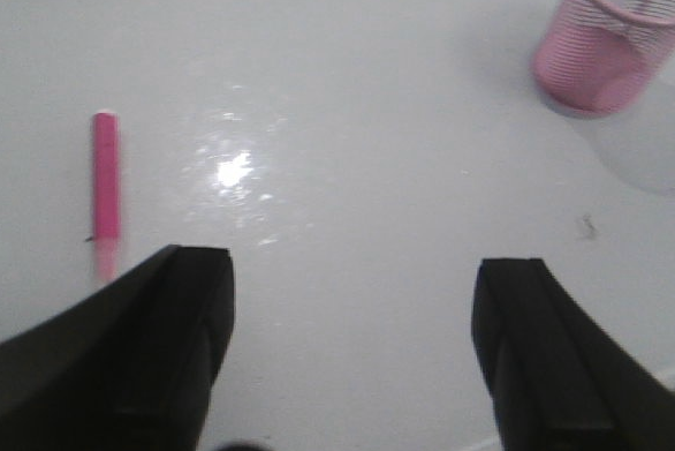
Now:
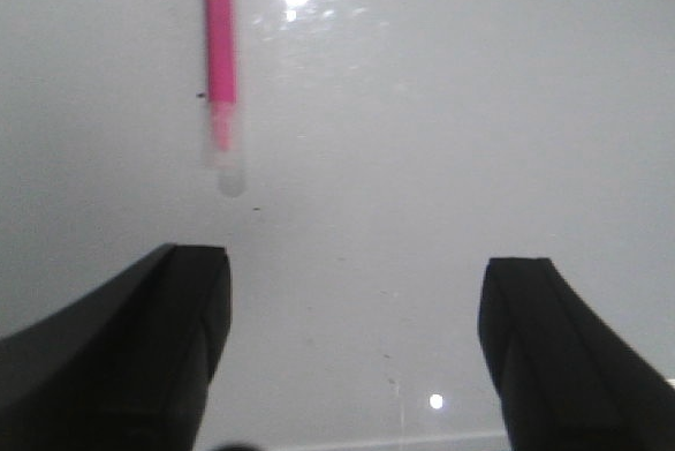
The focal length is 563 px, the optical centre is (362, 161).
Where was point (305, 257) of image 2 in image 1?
hidden
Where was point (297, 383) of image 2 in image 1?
out of view
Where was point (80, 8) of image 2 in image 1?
out of view
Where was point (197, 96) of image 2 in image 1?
[84, 238]
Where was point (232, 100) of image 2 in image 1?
[115, 238]
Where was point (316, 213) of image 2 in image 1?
hidden
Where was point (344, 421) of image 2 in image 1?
out of view
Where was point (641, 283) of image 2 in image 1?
hidden
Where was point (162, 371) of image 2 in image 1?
on the gripper
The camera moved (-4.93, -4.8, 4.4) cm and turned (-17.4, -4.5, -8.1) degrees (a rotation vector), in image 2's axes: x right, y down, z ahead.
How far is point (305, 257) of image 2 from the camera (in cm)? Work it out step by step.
Match in image 1: hidden, so can't triangulate
Depth by eye ~ 29.4 cm
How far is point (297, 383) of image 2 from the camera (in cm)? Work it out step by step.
Match in image 1: out of view, so can't triangulate
Depth by eye ~ 28.0 cm
